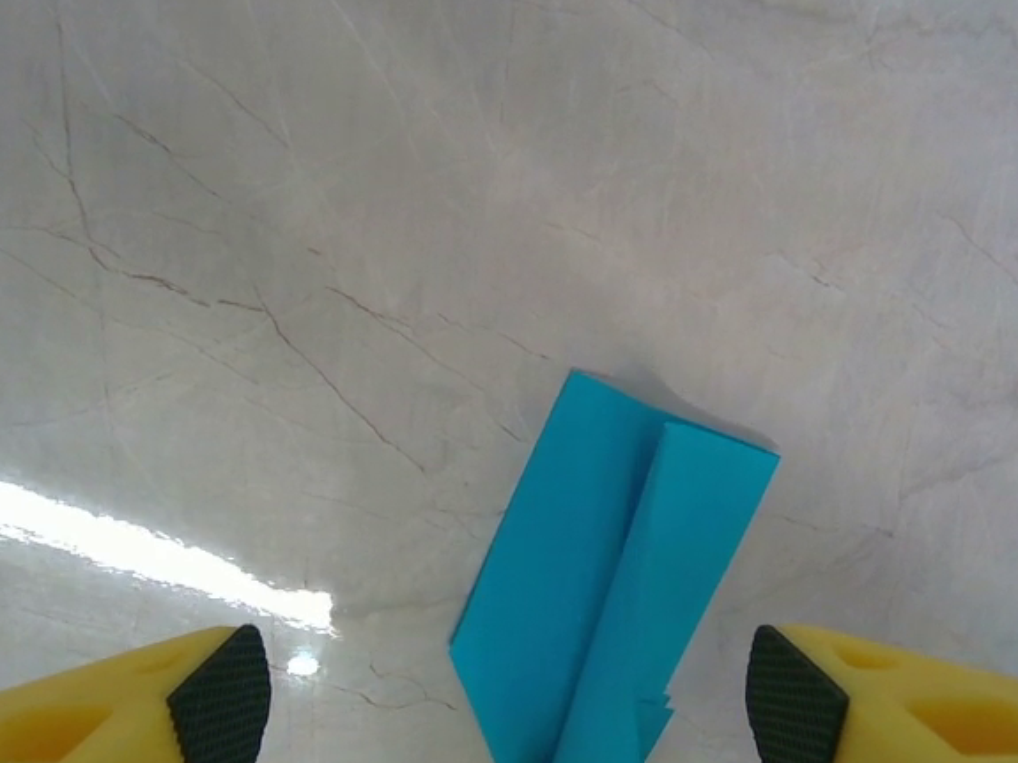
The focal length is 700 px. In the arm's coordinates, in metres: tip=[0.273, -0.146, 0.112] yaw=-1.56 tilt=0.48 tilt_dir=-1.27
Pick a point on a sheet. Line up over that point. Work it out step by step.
Sheet: pixel (608, 576)
Spot straight below the gripper: (332, 433)
Gap right in the image ≈ 0.082 m
Gap up in the image ≈ -0.063 m
Image right, in the arm's axes = (cos(yaw), sin(yaw)) = (cos(-1.56), sin(-1.56)) = (0.011, -1.000)
Image up, in the arm's axes = (-sin(yaw), cos(yaw)) = (1.000, 0.011)
Move = gap right * image right + gap up * image up = 0.082 * (0.011, -1.000) + (-0.063) * (1.000, 0.011) = (-0.062, -0.083) m
New position = tip + move = (0.273, -0.146) + (-0.062, -0.083) = (0.211, -0.229) m
Length of the move = sqrt((-0.062)^2 + (-0.083)^2) = 0.104 m
Lined up before the move (within 0.02 m)? 0.104 >= 0.02, so no
